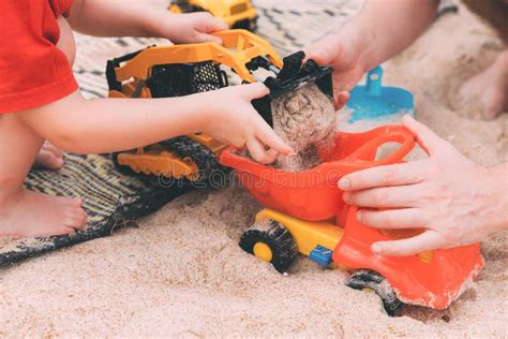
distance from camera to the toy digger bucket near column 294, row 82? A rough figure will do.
About 113 centimetres from the camera.
